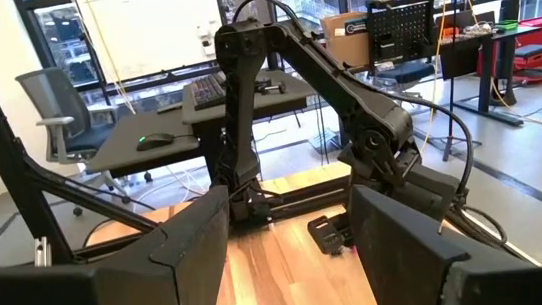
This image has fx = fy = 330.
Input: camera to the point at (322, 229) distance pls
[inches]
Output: 20.2 in
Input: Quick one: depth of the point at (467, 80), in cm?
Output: 379.4 cm
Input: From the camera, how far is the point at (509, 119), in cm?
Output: 279.1 cm
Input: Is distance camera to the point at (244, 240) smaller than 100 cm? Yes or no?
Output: yes
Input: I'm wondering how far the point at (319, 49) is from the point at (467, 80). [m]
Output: 4.097 m
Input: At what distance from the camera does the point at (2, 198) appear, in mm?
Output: 3202 mm
